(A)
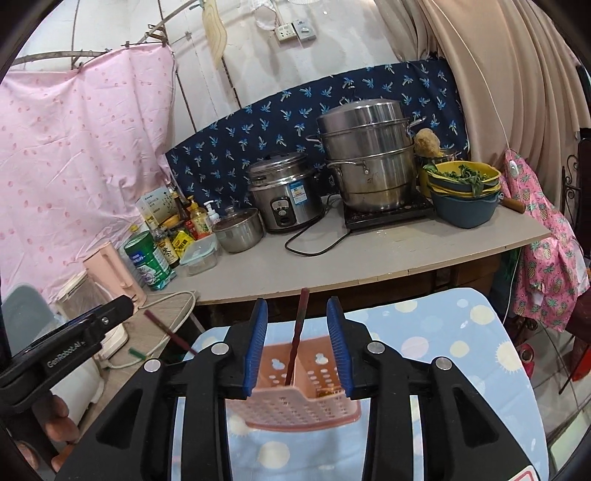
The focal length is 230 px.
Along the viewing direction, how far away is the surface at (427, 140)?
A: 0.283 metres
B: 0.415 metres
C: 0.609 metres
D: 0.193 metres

C

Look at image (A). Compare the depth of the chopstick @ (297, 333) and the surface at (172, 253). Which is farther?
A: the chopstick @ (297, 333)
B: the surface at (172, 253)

B

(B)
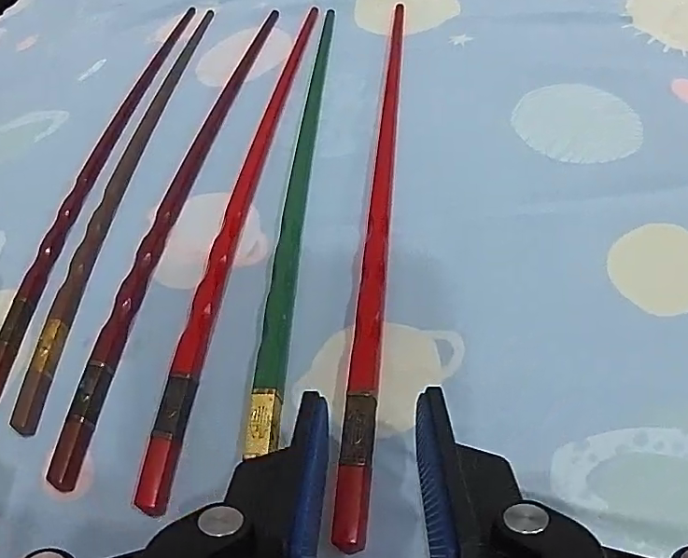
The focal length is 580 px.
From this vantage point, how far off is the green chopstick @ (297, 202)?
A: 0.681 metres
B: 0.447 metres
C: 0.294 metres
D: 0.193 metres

D

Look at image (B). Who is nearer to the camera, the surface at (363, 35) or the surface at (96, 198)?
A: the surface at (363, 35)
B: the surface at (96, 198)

B

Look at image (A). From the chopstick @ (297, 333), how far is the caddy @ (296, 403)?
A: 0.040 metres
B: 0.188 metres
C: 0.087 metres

C

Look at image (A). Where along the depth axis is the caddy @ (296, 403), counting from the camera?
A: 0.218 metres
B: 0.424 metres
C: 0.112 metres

A

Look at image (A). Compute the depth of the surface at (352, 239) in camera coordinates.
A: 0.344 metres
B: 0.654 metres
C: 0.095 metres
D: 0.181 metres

B

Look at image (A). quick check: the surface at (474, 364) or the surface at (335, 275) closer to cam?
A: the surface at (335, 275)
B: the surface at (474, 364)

B

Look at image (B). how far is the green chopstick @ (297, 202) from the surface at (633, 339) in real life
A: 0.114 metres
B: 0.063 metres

A

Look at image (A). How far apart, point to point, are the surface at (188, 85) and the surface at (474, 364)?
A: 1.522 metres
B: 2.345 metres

A

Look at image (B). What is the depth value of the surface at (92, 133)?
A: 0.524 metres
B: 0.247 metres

B

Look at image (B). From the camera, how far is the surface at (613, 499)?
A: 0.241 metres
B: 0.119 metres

B

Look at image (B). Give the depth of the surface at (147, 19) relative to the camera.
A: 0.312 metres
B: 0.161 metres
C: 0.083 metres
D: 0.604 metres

A

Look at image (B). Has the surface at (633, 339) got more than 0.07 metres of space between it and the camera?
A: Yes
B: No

A

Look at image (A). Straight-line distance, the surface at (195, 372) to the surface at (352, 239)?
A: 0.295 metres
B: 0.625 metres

B

